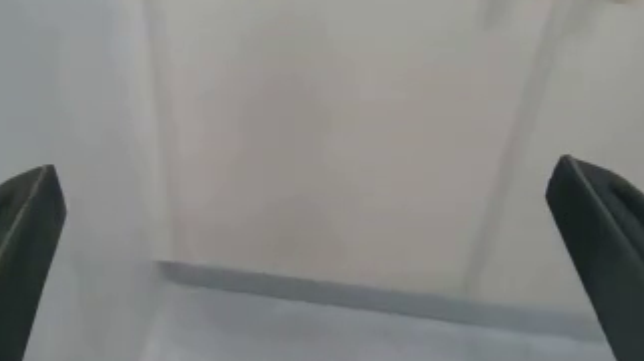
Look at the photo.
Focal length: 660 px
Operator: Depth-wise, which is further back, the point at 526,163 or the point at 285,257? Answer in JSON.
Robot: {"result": "point at 285,257"}
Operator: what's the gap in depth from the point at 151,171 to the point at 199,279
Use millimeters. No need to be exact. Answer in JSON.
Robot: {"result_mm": 182}
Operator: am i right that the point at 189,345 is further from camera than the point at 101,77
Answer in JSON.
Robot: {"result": true}
